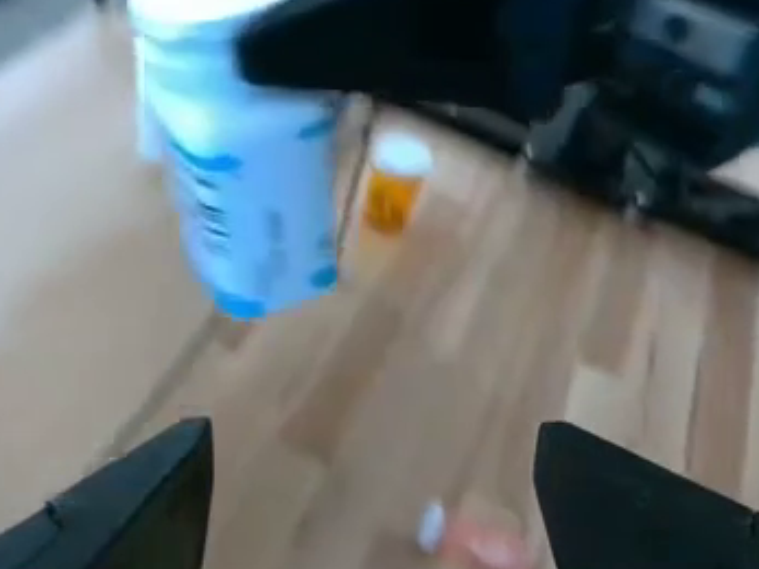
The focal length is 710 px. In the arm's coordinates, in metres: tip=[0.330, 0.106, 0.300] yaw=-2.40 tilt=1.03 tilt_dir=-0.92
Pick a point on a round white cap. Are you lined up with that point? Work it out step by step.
Round white cap: at (195, 1)
Going straight down, the gripper lands: below the image
Error right in the image ≈ -0.041 m
Error up in the image ≈ 0.094 m
Image right, in the arm's axes = (cos(yaw), sin(yaw)) = (cos(-2.40), sin(-2.40)) = (-0.737, -0.675)
Image up, in the arm's axes = (-sin(yaw), cos(yaw)) = (0.675, -0.737)
Move = error right × image right + error up × image up = -0.041 × (-0.737, -0.675) + 0.094 × (0.675, -0.737) = (0.094, -0.042) m
Goal = tip + move = (0.330, 0.106) + (0.094, -0.042) = (0.424, 0.064) m
Length of the move = √(0.094² + (-0.042)²) = 0.103 m
Lined up (within 0.02 m)? 0.103 ≥ 0.02, so no
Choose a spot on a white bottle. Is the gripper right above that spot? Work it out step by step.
White bottle: at (248, 136)
Going straight down, the gripper lands: below the image
Error right in the image ≈ -0.027 m
Error up in the image ≈ 0.078 m
Image right, in the arm's axes = (cos(yaw), sin(yaw)) = (cos(-2.40), sin(-2.40)) = (-0.737, -0.675)
Image up, in the arm's axes = (-sin(yaw), cos(yaw)) = (0.675, -0.737)
Move = error right × image right + error up × image up = -0.027 × (-0.737, -0.675) + 0.078 × (0.675, -0.737) = (0.073, -0.039) m
Goal = tip + move = (0.330, 0.106) + (0.073, -0.039) = (0.403, 0.067) m
Length of the move = √(0.073² + (-0.039)²) = 0.083 m
Lined up (within 0.02 m)? 0.083 ≥ 0.02, so no
